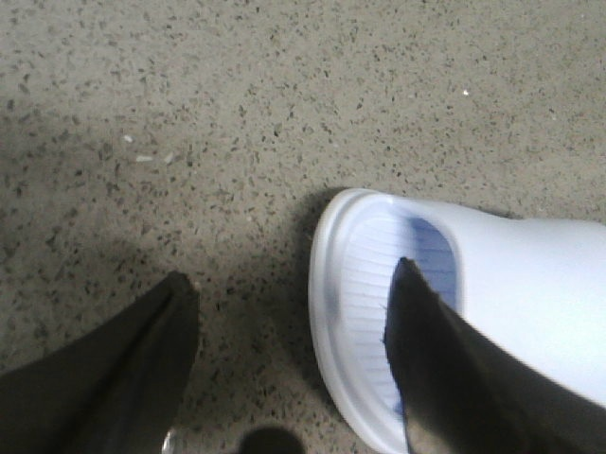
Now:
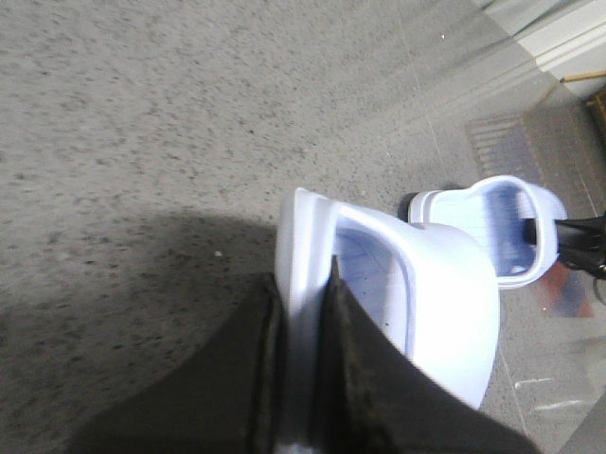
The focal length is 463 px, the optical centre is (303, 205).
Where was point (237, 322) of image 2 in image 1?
on the gripper
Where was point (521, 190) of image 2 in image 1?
out of view
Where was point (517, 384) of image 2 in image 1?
out of view
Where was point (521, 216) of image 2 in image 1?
out of view
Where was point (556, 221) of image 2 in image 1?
out of view
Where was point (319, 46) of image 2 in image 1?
out of view
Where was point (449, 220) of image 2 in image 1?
out of view
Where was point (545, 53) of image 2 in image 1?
out of view
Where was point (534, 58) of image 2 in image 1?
out of view
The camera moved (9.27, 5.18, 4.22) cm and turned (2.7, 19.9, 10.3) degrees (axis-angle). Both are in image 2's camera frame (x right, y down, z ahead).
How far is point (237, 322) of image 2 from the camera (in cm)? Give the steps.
Match in image 1: it moves with the camera, so can't triangulate
Depth ≈ 9.5 cm
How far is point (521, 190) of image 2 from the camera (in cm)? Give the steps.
Match in image 1: out of view, so can't triangulate
Depth ≈ 45.6 cm
